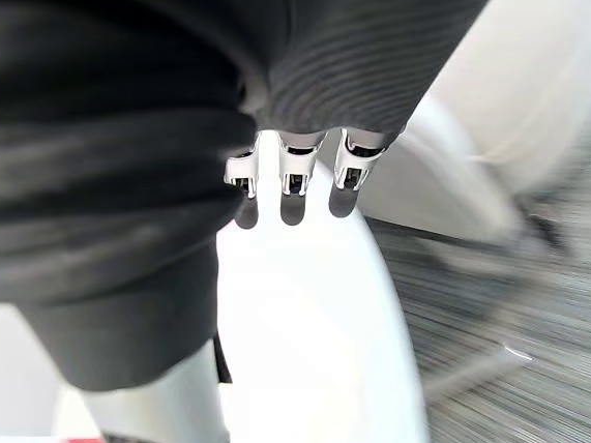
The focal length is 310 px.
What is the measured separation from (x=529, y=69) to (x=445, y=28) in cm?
32.6

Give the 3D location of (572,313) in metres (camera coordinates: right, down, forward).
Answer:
(0.427, 0.142, 0.503)

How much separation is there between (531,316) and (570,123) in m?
0.351

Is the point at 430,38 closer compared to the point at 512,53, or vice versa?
the point at 430,38

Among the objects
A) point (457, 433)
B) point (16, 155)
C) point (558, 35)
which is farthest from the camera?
point (457, 433)

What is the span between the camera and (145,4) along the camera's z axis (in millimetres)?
37

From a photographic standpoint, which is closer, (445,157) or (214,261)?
(214,261)

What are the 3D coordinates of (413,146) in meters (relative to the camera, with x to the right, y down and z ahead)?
(0.101, -0.064, 0.283)

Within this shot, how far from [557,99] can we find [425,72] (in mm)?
334

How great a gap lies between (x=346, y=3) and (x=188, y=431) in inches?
3.29

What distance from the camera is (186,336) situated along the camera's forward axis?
60 mm

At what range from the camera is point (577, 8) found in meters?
0.288

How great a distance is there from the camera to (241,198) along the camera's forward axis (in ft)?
0.215

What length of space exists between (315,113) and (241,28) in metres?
0.032

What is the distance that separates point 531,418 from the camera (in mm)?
489

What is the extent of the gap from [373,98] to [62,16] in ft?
0.182

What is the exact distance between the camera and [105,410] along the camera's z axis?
5.6 centimetres

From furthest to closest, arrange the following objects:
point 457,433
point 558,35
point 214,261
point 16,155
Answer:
point 457,433 → point 558,35 → point 214,261 → point 16,155

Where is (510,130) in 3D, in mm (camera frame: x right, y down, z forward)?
(206, -87, 320)

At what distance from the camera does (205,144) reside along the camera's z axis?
0.171 feet

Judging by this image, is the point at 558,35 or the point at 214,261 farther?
the point at 558,35

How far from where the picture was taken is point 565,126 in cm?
32.6

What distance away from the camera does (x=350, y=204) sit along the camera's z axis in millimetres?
144
